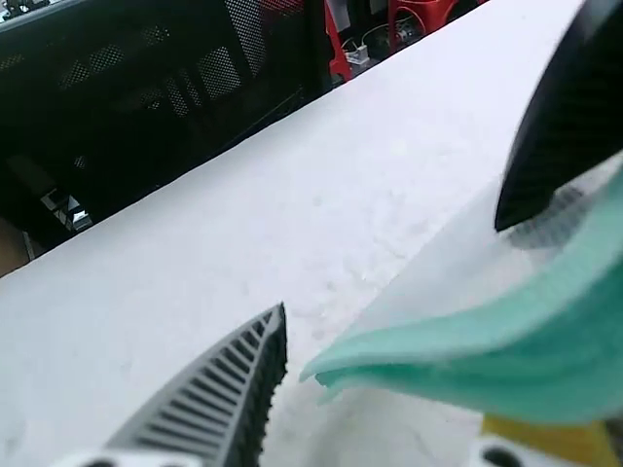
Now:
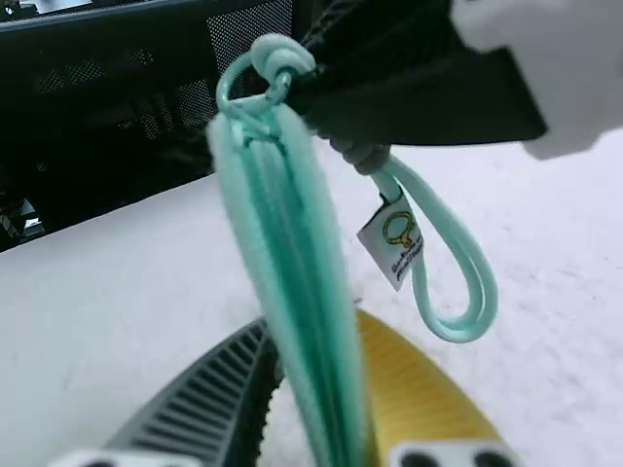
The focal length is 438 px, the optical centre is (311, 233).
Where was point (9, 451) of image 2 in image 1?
[80, 440]
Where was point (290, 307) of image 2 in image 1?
moved
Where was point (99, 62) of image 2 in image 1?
[117, 45]
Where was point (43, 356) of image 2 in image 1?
[103, 345]
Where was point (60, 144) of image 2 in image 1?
[94, 134]
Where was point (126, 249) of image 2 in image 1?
[168, 232]
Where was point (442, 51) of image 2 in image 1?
moved
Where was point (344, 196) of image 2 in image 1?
[382, 153]
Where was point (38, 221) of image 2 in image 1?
[85, 213]
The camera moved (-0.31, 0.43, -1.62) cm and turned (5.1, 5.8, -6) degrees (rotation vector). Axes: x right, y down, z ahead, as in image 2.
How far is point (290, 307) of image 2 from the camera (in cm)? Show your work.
Same point in image 1: it moved, so can't triangulate
Depth ≈ 10.9 cm
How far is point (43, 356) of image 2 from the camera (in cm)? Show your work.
Same point in image 1: (103, 345)
Lens distortion: small
Without the rotation = (103, 345) rotated by (-5.1, -5.8, 6) degrees = (25, 368)
Shift in x = 25 - 43 = -18 px
Pixels from centre = 25 - 311 = -286 px
Depth = (focal length × move right - pixels from centre × move ahead) / shift = (438 × (-0.31) - (-286) × (-1.62)) / (-18) = (-135.78 - 463.32) / (-18) = -599.1 / (-18) = 33.3 cm
